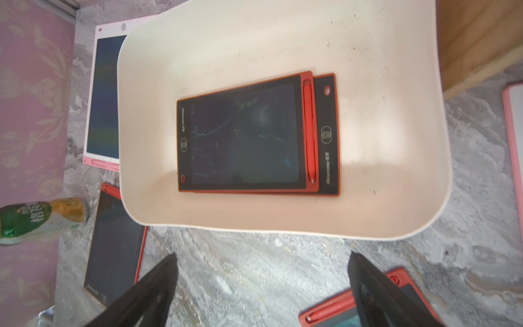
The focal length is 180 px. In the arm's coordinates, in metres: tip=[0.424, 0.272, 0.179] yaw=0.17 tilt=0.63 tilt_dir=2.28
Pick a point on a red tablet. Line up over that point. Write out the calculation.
Red tablet: pixel (248, 130)
Going straight down, the gripper lands at: (304, 210)
Offset right in the image ≈ -0.078 m
Offset up in the image ≈ 0.103 m
Image right, in the arm's axes = (cos(yaw), sin(yaw)) = (cos(0.17), sin(0.17)) = (0.986, 0.169)
Image up, in the arm's axes = (-sin(yaw), cos(yaw)) = (-0.169, 0.986)
Move = offset right · image right + offset up · image up = -0.078 · (0.986, 0.169) + 0.103 · (-0.169, 0.986) = (-0.094, 0.088) m
Goal = tip + move = (0.424, 0.272) + (-0.094, 0.088) = (0.330, 0.360) m
Length of the move = √((-0.094)² + 0.088²) = 0.129 m
Already lined up (within 0.02 m)? 0.129 ≥ 0.02, so no
